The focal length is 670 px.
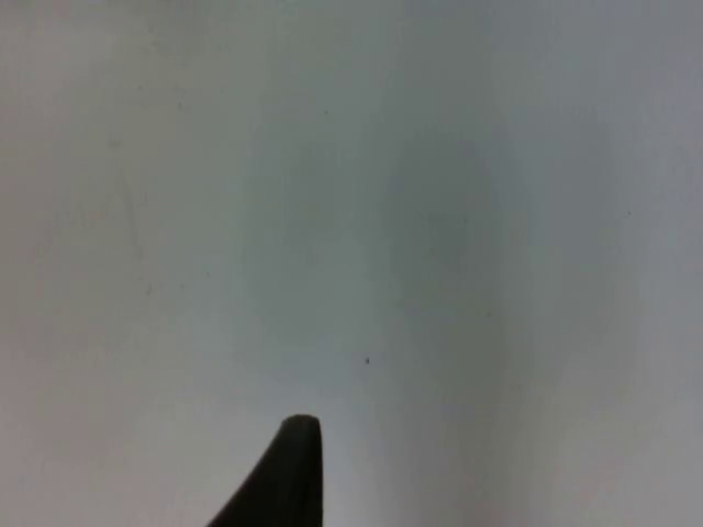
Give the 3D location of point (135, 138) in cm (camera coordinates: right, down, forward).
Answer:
(-10.9, -7.4, 34.4)

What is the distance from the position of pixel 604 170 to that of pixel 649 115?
0.120 ft

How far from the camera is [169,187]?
0.341 m

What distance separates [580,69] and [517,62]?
32 mm

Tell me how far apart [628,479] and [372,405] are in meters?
0.125

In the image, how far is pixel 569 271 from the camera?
332mm

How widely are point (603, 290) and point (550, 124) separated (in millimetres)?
88

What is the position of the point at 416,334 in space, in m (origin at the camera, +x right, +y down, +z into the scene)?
(0.033, 0.026, 0.330)

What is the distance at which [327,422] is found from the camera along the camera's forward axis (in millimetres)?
326

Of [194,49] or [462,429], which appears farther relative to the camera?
[194,49]

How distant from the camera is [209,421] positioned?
0.327m

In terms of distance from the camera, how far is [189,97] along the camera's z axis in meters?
0.346

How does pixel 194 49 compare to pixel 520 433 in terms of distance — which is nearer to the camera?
pixel 520 433

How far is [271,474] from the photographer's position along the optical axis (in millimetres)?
92

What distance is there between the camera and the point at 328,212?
1.108ft

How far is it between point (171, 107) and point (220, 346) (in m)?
0.126

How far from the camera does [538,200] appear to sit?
336mm

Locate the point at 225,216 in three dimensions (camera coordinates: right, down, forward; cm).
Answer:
(-6.3, -3.3, 33.9)

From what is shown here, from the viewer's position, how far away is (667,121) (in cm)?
34.0

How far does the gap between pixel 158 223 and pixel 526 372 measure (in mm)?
197
